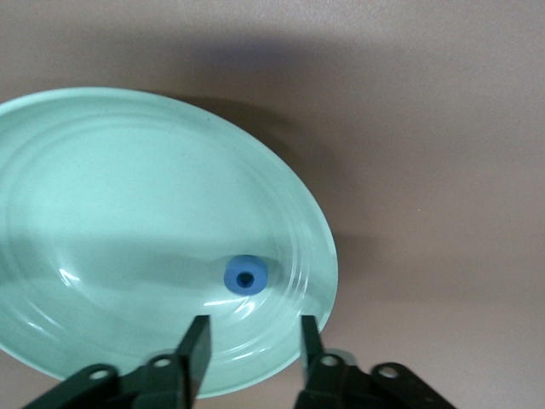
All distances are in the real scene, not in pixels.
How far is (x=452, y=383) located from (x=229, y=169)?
9.79 inches

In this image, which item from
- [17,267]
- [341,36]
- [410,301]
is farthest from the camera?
[410,301]

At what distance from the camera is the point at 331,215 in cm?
17.9

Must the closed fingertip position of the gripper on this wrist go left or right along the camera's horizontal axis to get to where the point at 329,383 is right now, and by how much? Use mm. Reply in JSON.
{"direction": "right", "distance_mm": 27}

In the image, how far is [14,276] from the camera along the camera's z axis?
0.18 meters

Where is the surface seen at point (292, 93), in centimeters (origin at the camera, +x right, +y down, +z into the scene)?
(0.8, -5.1, 14.7)

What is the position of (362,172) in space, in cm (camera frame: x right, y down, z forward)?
(4.4, -1.8, 16.7)

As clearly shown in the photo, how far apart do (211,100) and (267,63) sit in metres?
0.03

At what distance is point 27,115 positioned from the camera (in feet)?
0.42

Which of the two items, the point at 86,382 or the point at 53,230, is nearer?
the point at 86,382

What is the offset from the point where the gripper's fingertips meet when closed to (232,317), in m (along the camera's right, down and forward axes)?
(-0.017, 0.006, 0.041)

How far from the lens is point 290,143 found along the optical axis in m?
0.16

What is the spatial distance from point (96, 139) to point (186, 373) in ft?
0.35

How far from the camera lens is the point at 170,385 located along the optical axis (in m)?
0.10

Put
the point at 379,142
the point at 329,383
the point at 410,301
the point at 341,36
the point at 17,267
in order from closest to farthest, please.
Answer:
1. the point at 329,383
2. the point at 341,36
3. the point at 379,142
4. the point at 17,267
5. the point at 410,301

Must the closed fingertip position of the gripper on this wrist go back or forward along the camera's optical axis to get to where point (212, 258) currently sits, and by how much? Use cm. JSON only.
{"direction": "forward", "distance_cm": 2.1}

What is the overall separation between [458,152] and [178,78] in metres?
0.14

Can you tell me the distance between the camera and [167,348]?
21.7 centimetres

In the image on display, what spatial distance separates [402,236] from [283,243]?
6.9 cm

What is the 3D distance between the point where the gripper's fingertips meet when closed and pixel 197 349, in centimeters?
3.8

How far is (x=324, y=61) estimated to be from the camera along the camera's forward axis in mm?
141

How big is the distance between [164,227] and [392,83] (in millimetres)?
132

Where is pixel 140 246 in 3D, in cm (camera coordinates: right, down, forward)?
(-7.4, 2.1, 18.0)

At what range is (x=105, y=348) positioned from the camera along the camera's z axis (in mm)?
212

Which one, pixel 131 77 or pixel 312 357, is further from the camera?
pixel 131 77

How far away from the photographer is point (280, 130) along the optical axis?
0.15 metres

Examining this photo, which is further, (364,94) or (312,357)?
(364,94)
